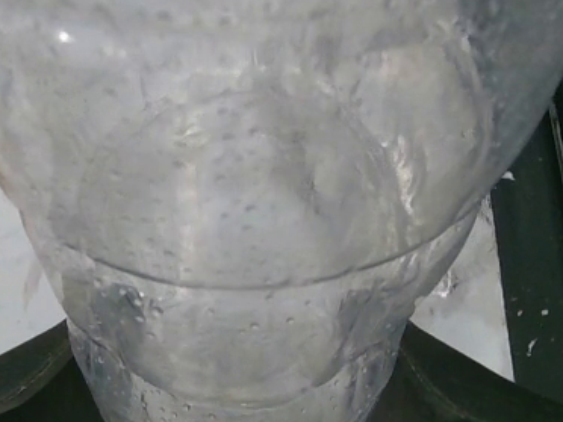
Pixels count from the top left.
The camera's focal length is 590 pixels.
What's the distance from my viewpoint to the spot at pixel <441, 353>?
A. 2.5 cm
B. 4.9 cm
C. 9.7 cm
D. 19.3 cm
C.
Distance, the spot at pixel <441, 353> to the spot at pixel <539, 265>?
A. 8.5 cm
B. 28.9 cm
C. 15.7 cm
C.
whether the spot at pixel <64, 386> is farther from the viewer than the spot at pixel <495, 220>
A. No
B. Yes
A.
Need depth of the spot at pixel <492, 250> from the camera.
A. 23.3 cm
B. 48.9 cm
A.
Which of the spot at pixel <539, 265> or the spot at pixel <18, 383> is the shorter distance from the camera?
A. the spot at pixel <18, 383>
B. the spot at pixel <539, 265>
A.
